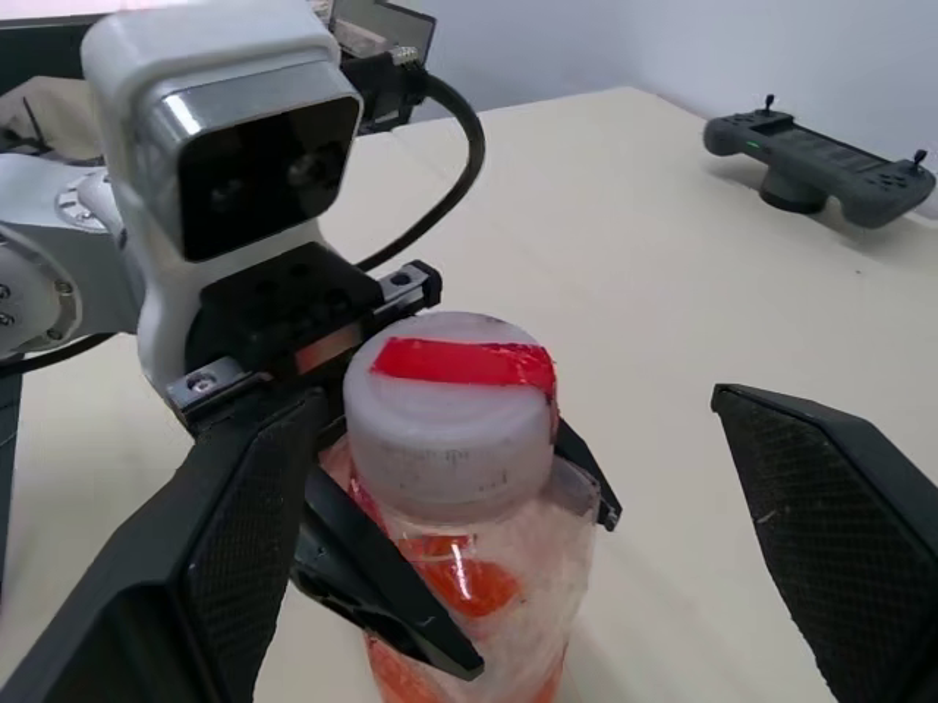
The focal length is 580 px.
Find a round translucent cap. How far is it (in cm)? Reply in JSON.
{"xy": [447, 453], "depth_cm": 9.7}
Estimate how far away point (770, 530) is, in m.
0.09
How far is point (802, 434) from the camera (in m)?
0.08
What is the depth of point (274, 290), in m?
0.15
